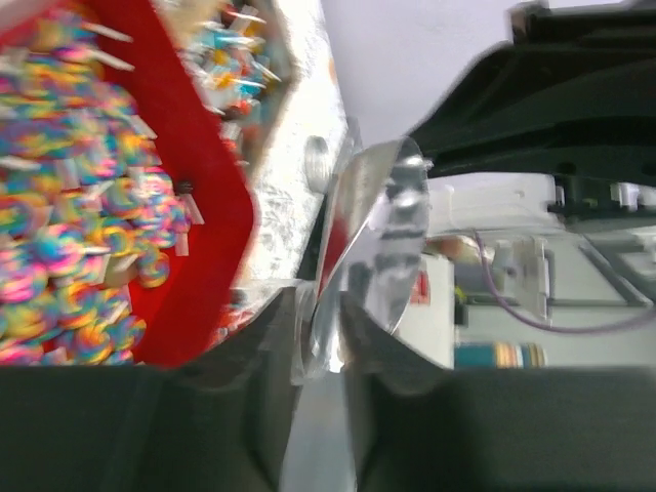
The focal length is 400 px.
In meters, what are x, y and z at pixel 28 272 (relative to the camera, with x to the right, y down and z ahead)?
(-0.136, 0.010, 0.185)

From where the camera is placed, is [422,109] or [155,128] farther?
[422,109]

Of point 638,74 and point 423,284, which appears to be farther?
point 423,284

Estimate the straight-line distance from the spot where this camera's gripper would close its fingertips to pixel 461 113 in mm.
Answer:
129

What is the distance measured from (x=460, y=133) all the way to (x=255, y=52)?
28.4cm

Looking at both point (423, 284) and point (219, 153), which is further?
point (423, 284)

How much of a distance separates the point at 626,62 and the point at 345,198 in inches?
5.13

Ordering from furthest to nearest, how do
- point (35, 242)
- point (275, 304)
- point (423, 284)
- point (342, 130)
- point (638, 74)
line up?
1. point (423, 284)
2. point (342, 130)
3. point (35, 242)
4. point (638, 74)
5. point (275, 304)

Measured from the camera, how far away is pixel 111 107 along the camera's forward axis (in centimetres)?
23.5

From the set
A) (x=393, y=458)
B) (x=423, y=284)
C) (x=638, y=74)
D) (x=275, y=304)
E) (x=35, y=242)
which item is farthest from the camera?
(x=423, y=284)

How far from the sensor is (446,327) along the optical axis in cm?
256.2

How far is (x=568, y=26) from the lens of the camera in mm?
195

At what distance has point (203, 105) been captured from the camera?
0.839 feet

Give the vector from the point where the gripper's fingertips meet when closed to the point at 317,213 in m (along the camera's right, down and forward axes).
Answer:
(-0.003, -0.073, 0.470)

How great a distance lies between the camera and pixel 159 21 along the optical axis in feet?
0.71

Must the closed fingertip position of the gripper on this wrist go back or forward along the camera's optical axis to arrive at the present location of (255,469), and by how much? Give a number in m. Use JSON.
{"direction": "back", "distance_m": 0.073}

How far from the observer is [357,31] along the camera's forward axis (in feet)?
2.31

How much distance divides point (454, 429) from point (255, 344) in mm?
60

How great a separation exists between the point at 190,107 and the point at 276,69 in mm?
203

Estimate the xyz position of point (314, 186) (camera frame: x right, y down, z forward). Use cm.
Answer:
(-0.9, -9.5, 60.1)

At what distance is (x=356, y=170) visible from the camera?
171 millimetres

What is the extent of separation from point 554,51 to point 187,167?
241 mm

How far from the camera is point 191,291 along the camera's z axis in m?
0.29

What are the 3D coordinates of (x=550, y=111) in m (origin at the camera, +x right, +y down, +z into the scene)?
(0.104, -0.062, 0.179)

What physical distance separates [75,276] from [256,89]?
27.0 centimetres

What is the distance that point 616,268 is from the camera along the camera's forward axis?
83.5 cm

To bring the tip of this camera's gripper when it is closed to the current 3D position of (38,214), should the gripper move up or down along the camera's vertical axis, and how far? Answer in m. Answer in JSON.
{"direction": "up", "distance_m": 0.035}
